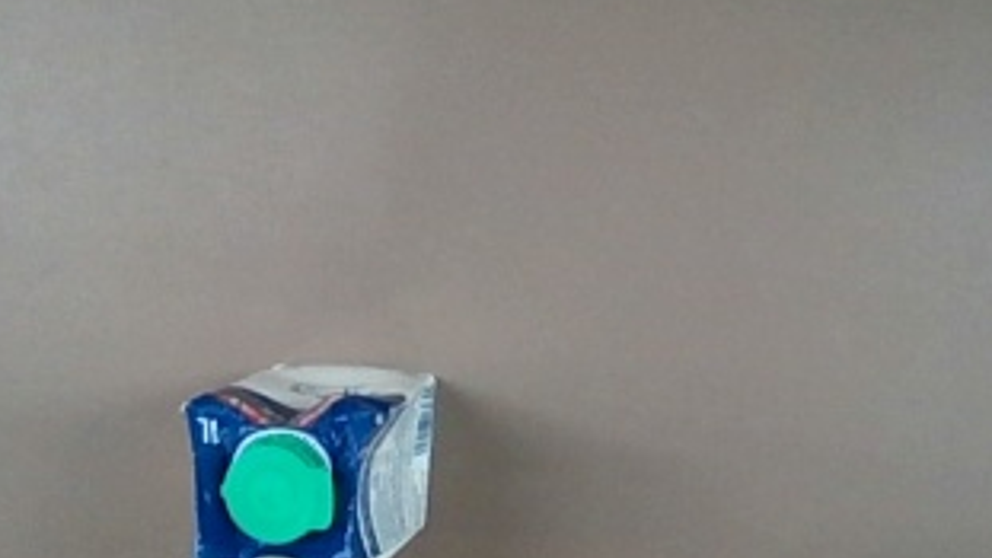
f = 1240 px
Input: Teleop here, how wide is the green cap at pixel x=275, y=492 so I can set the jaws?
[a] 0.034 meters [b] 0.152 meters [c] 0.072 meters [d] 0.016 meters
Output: a
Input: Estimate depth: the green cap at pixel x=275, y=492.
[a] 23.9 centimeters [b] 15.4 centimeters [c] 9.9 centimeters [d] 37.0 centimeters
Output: d
